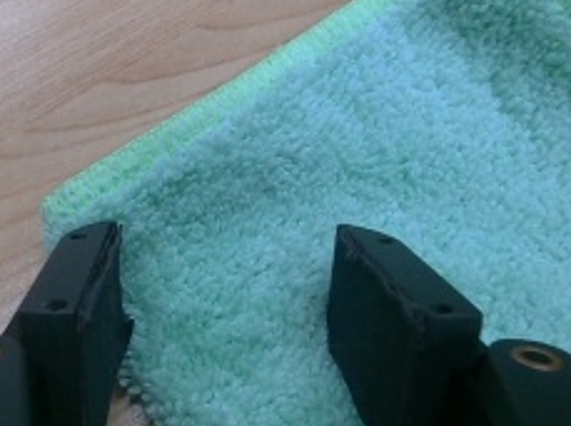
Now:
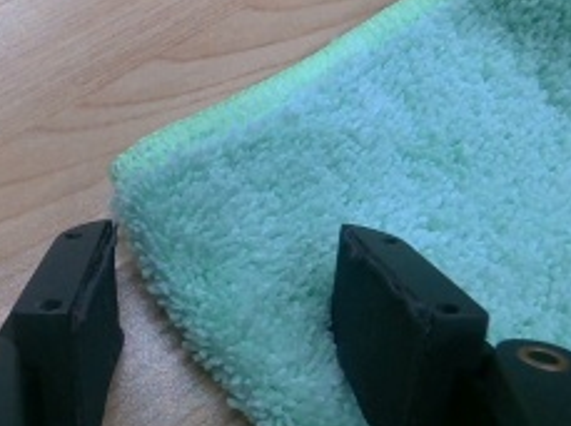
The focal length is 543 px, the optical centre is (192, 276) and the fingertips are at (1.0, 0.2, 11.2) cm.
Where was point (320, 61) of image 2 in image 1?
[262, 72]
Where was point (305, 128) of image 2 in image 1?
[238, 155]
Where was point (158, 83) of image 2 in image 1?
[106, 106]
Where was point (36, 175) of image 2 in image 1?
out of view
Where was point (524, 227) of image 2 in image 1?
[467, 245]
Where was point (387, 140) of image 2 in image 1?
[332, 159]
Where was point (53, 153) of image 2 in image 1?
out of view
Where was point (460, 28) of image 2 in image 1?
[410, 33]
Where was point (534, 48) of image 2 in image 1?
[486, 54]
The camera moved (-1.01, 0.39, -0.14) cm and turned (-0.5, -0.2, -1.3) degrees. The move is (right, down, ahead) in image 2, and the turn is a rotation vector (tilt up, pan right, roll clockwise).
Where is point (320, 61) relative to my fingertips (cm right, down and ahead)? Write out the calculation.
Match in image 1: (262, 72)
Lens distortion: small
Corrected for the turn = (262, 72) rotated by (0.5, 0.2, 1.3) degrees = (269, 68)
Shift in x = 269 − 320 = -51 px
Pixels from centre = 269 − 192 = 77 px
Depth = (focal length × move right − pixels from centre × move ahead) / shift = (543 × (-1.01) − 77 × (-0.14)) / (-51) = (-548.43 − (-10.78)) / (-51) = -537.65 / (-51) = 10.5 cm
Right of the camera = (x − centre x) × depth / focal length = (320 − 192) × 10.5 / 543 = 2.5 cm
Down from the camera = (y − centre y) × depth / focal length = (61 − 276) × 10.5 / 543 = -4.2 cm
From the fingertips = (right, down, depth) − fingertips = (2.5, -4.2, 10.5) − (1.0, 0.2, 11.2) = (1.5, -4.4, -0.7) cm
Would the fingertips close on that exact spot? no
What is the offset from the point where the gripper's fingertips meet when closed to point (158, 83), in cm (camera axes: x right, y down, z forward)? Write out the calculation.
Match in image 1: (106, 106)
Lens distortion: small
Corrected for the turn = (106, 106) rotated by (0.5, 0.2, 1.3) degrees = (112, 99)
Shift in x = 112 − 158 = -46 px
Pixels from centre = 112 − 192 = -80 px
Depth = (focal length × move right − pixels from centre × move ahead) / shift = (543 × (-1.01) − (-80) × (-0.14)) / (-46) = (-548.43 − 11.2) / (-46) = -559.63 / (-46) = 12.2 cm
Right of the camera = (x − centre x) × depth / focal length = (158 − 192) × 12.2 / 543 = -0.8 cm
Down from the camera = (y − centre y) × depth / focal length = (83 − 276) × 12.2 / 543 = -4.3 cm
From the fingertips = (right, down, depth) − fingertips = (-0.8, -4.3, 12.2) − (1.0, 0.2, 11.2) = (-1.8, -4.5, 1.0) cm
Would the fingertips close on that exact spot? no
